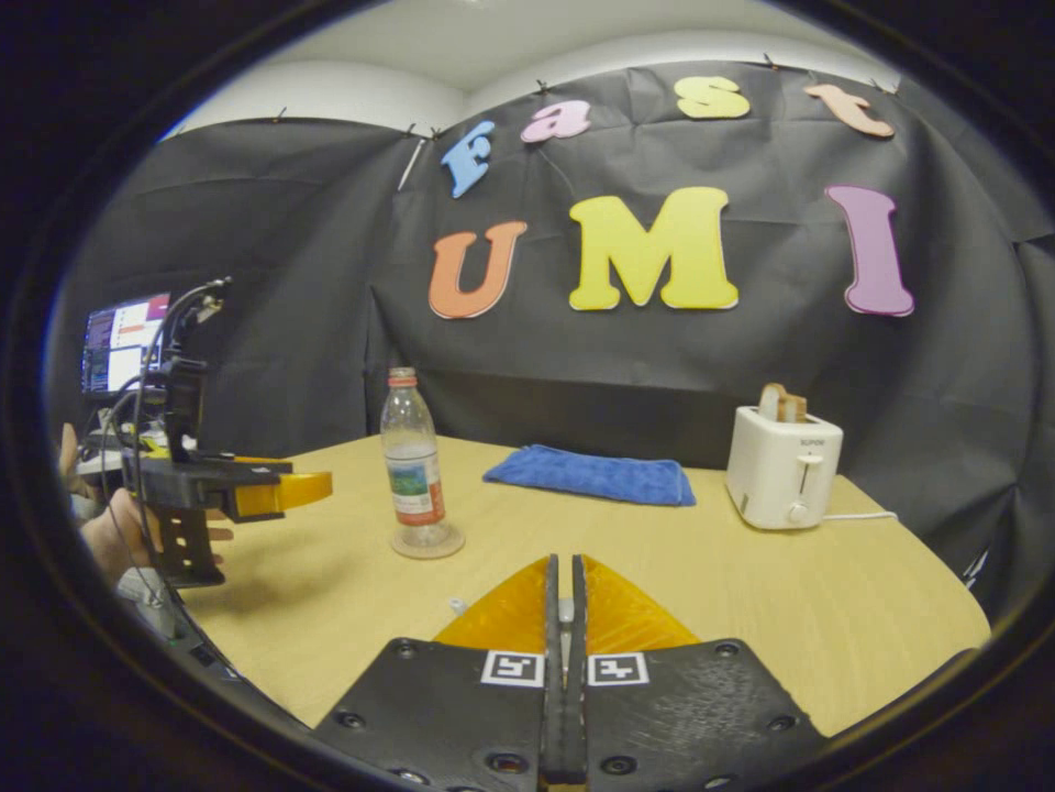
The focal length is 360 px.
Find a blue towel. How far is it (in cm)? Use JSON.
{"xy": [624, 480], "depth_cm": 61.9}
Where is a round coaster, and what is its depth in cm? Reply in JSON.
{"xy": [414, 551], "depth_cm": 37.1}
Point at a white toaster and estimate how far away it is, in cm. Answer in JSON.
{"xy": [785, 454], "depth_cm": 40.0}
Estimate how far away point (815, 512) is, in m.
0.399
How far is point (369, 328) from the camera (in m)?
1.153
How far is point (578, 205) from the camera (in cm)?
72.3
